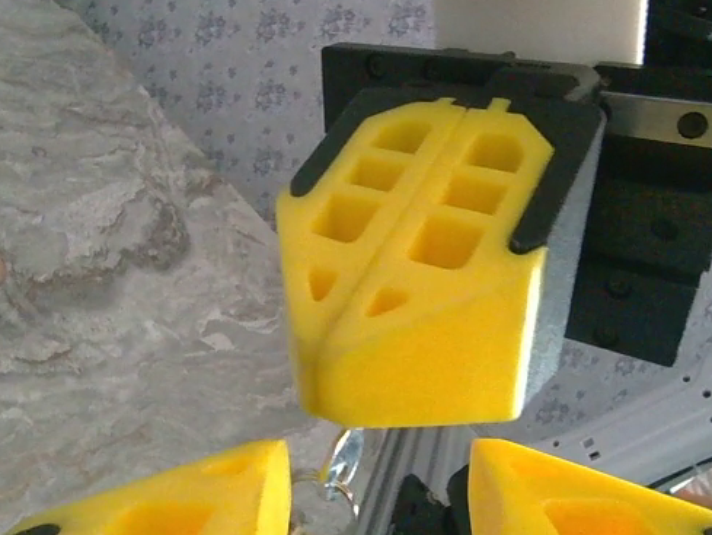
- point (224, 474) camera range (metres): 0.08
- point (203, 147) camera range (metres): 0.80
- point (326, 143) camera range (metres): 0.11
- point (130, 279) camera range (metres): 0.50
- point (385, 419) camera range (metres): 0.09
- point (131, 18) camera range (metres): 0.77
